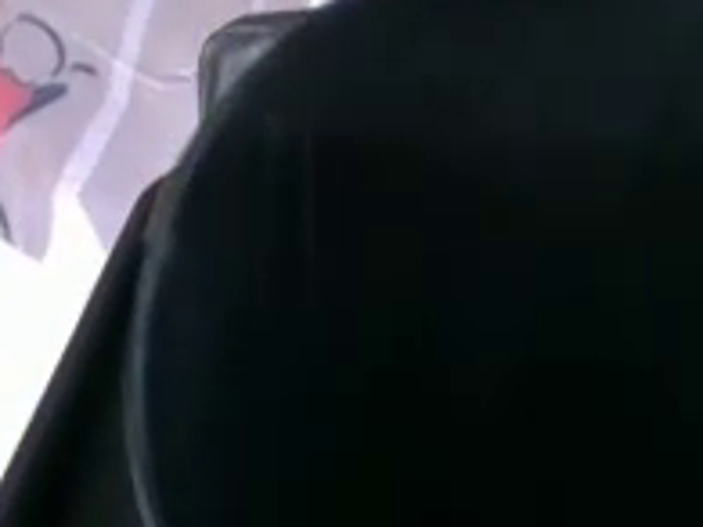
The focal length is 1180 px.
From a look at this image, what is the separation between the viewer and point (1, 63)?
1.249 feet

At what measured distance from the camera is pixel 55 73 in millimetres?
371

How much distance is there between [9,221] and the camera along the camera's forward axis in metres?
0.360

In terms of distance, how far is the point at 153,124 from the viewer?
1.148ft
